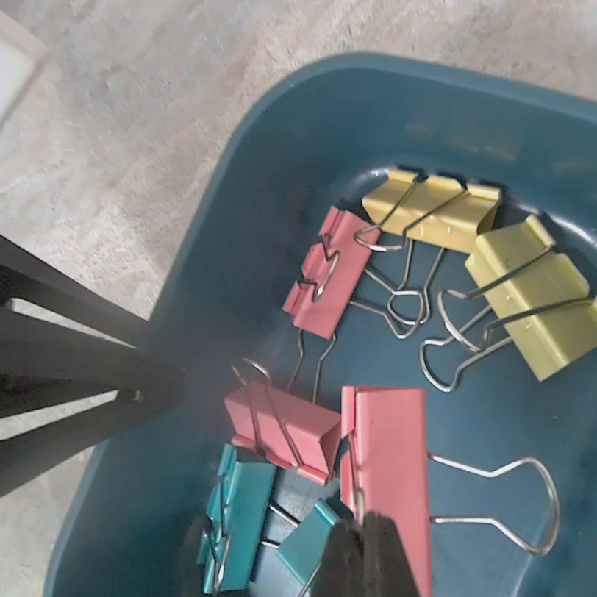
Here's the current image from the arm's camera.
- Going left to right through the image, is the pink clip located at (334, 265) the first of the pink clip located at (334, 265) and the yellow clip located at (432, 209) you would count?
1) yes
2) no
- 1) yes
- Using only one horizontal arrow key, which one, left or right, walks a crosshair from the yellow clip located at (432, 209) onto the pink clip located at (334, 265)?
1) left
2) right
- 1) left
